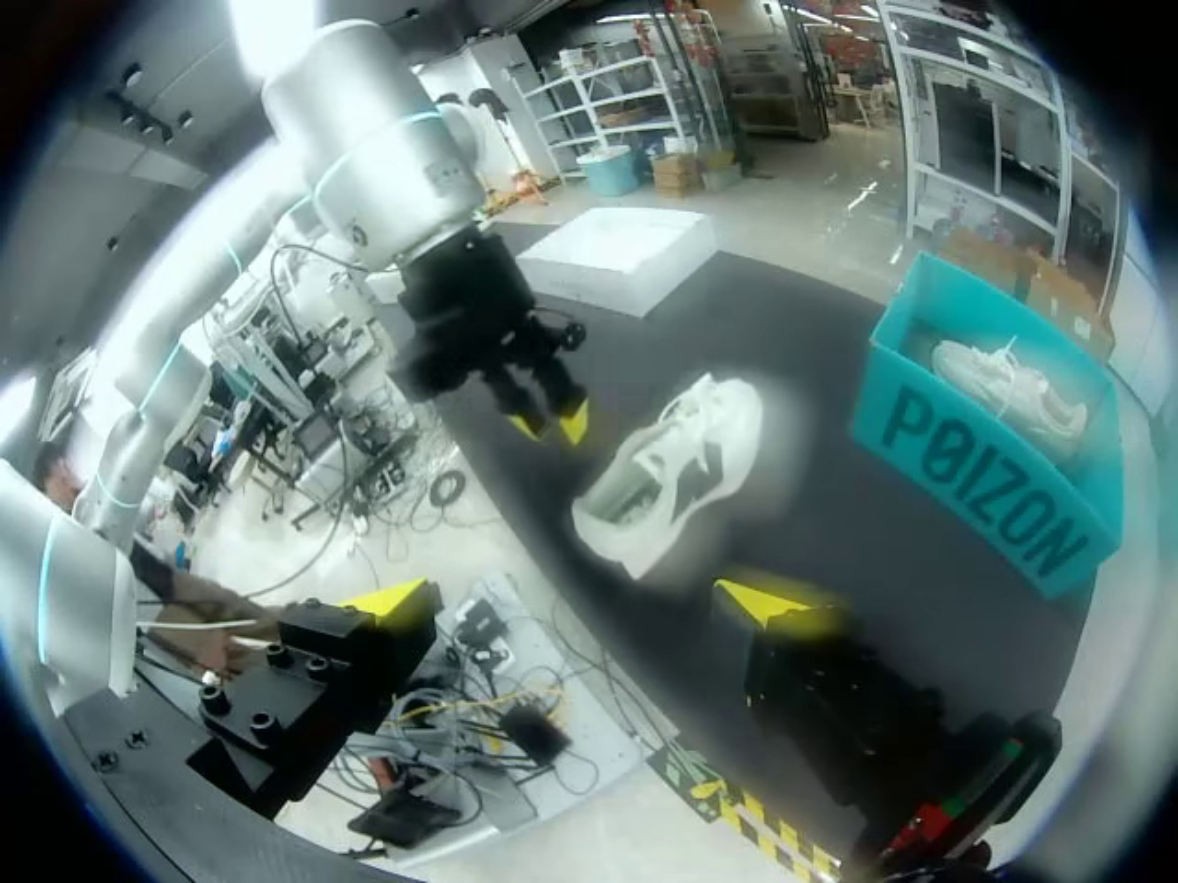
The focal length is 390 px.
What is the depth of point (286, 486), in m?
2.382
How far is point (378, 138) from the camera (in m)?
0.148
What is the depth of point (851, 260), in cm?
165.8
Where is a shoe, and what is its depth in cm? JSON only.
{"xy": [680, 471], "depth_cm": 39.1}
